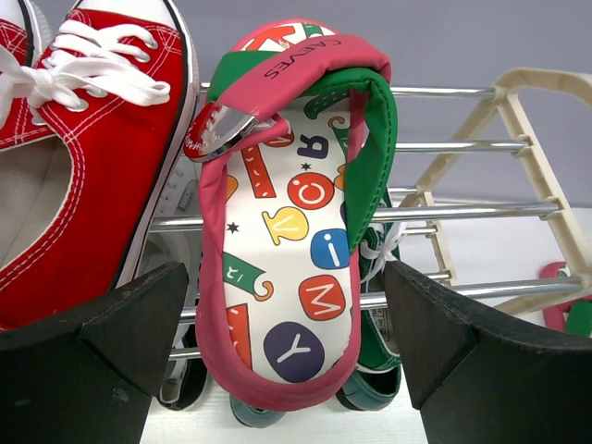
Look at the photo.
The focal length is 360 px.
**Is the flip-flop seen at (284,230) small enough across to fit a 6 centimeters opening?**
No.

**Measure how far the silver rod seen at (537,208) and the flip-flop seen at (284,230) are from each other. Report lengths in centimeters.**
19.6 centimeters.

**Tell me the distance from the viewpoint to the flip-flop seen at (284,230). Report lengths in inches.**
7.2 inches.

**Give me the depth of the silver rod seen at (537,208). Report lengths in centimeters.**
25.9 centimeters.

